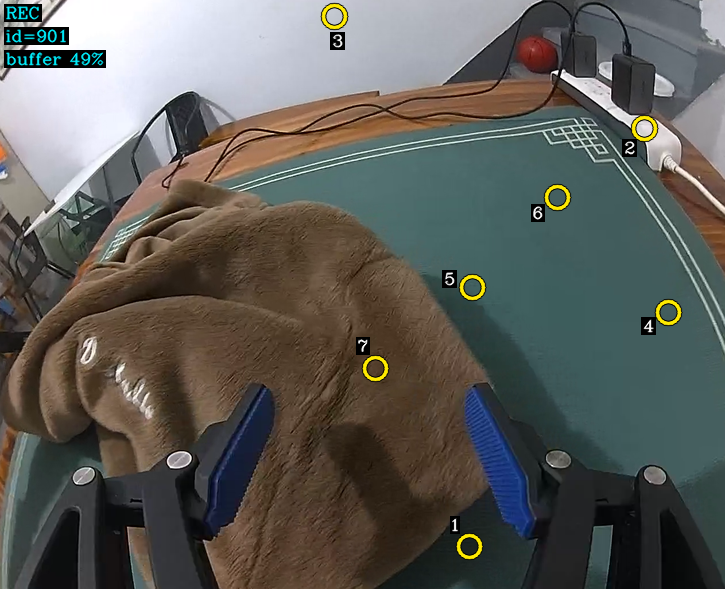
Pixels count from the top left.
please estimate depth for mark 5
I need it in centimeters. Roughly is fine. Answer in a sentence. In camera coordinates, mark 5 has a depth of 23 centimetres.
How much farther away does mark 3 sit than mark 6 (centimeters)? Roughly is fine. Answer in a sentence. The depth of mark 3 minus the depth of mark 6 comes out to 106 centimetres.
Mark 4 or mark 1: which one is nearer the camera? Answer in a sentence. Between mark 4 and mark 1, the one more in the foreground is mark 1.
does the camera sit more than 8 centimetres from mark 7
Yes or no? Yes
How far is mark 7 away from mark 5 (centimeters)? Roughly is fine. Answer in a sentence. The vector from mark 7 to mark 5 has a length of 11 centimetres.
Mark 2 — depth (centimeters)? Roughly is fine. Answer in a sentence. Mark 2 lies at roughly 25 centimetres from the camera.
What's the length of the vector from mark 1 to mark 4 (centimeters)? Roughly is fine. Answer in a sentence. The distance from mark 1 to mark 4 is 19 centimetres.
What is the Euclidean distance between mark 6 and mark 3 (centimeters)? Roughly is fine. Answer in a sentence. The distance separating mark 6 and mark 3 is roughly 168 centimetres.
